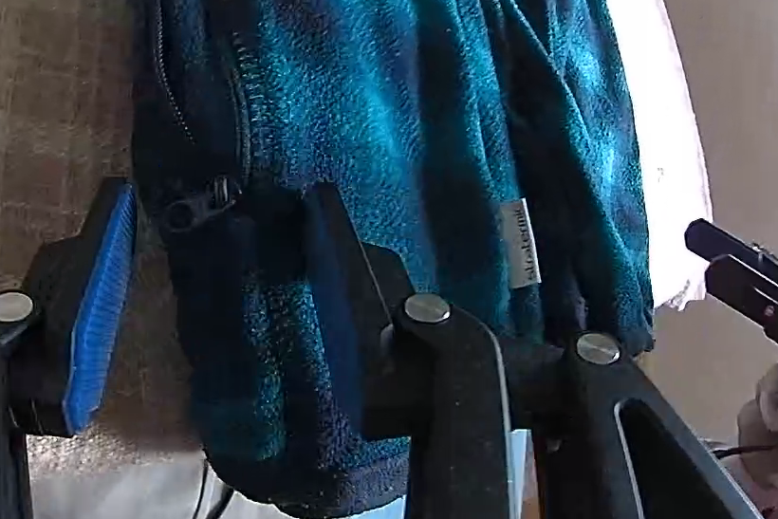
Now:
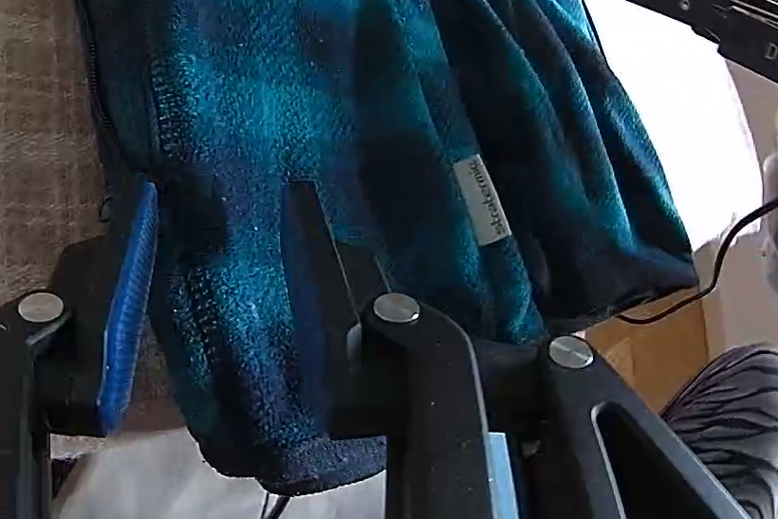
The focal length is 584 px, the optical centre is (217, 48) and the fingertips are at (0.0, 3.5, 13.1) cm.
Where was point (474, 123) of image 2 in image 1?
[517, 166]
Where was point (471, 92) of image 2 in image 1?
[515, 134]
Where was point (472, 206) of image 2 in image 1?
[511, 249]
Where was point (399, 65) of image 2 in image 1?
[463, 93]
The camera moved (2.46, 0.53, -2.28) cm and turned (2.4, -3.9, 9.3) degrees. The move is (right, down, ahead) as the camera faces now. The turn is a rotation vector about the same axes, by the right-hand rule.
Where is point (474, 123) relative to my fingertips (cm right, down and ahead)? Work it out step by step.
Same point in image 1: (517, 166)
Lens distortion: too large to triangulate
Estimated depth ~ 21.0 cm
Right of the camera ~ 10.0 cm
Down from the camera ~ 2.9 cm
From the fingertips = (right, down, depth) - fingertips = (10.0, 2.9, 21.0) - (0.0, 3.5, 13.1) = (10.0, -0.6, 7.9) cm
Between the fingers? no
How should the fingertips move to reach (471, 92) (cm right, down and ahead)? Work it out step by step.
Same point in image 1: (515, 134)
Lens distortion: too large to triangulate
Estimated depth ~ 21.4 cm
Right of the camera ~ 10.0 cm
Down from the camera ~ 1.7 cm
From the fingertips = (right, down, depth) - fingertips = (10.0, 1.7, 21.4) - (0.0, 3.5, 13.1) = (10.0, -1.8, 8.3) cm
Between the fingers? no
